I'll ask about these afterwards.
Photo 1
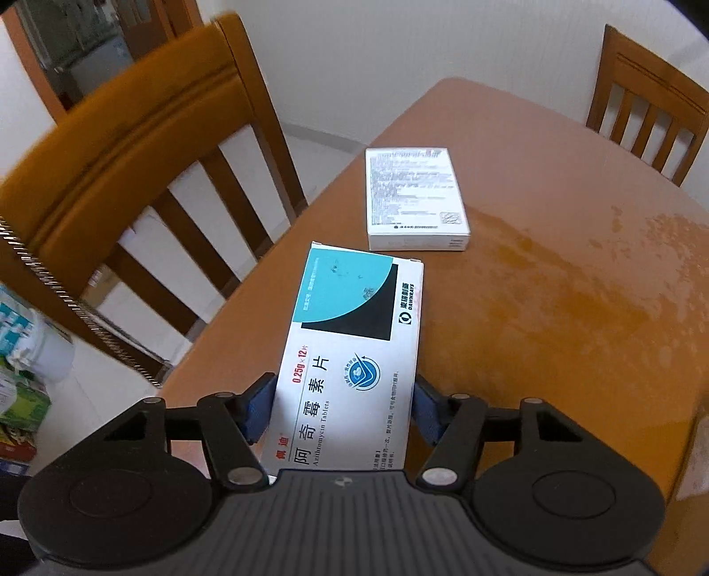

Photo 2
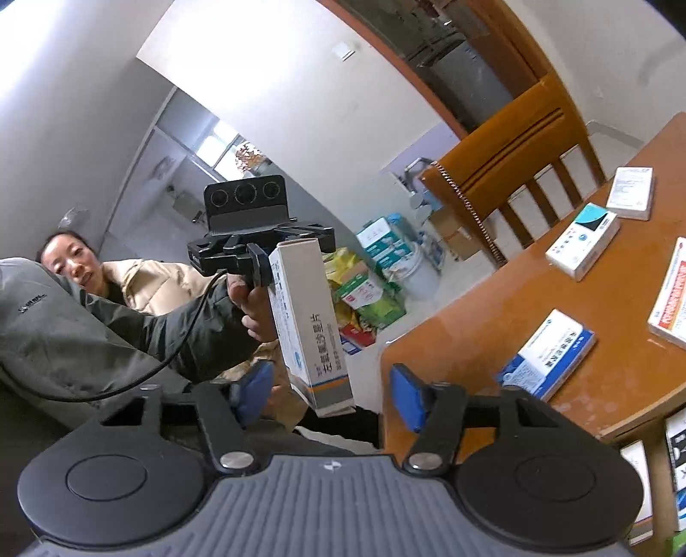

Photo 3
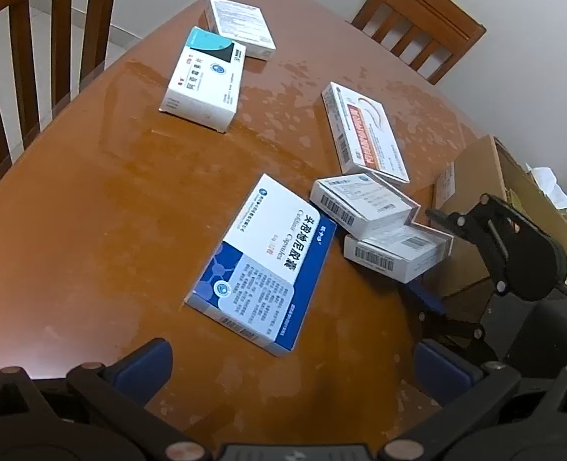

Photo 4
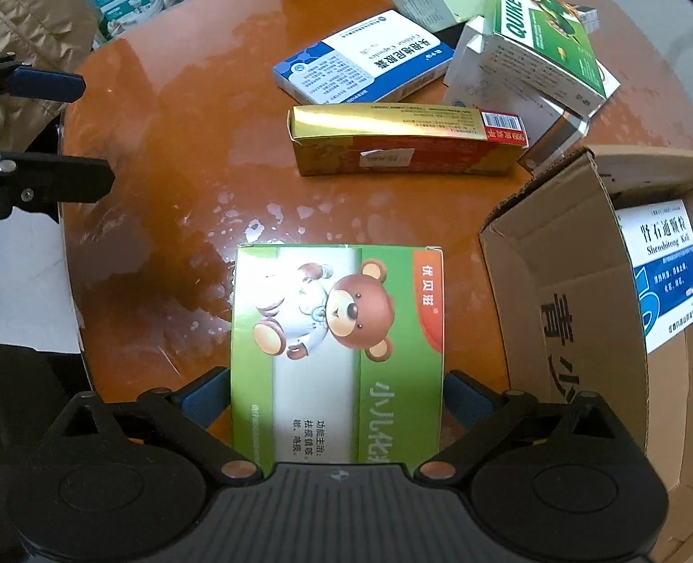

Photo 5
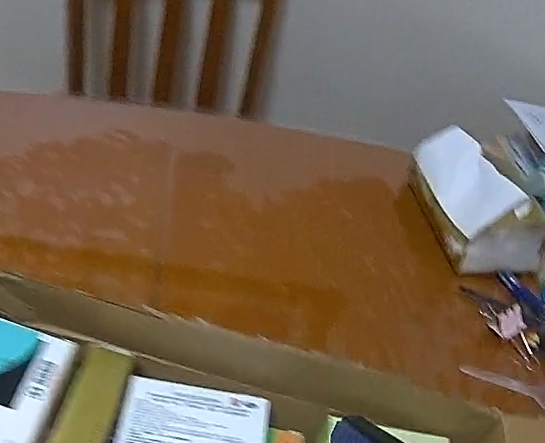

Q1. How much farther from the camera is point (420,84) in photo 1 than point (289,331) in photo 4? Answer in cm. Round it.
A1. 84

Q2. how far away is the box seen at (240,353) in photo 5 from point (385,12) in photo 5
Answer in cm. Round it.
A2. 100

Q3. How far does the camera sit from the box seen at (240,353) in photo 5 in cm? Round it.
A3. 30

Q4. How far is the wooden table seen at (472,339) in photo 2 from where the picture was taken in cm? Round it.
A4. 44

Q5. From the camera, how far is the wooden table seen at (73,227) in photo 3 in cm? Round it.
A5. 21

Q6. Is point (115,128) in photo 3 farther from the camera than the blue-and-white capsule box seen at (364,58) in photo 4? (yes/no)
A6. yes

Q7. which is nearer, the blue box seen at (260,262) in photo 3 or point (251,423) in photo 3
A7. point (251,423) in photo 3

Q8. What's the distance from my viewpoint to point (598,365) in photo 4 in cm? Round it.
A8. 11

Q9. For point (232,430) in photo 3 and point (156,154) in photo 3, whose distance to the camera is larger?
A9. point (156,154) in photo 3

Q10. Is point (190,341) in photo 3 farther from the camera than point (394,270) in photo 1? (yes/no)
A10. yes

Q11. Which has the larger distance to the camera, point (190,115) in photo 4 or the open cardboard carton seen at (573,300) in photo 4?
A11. point (190,115) in photo 4

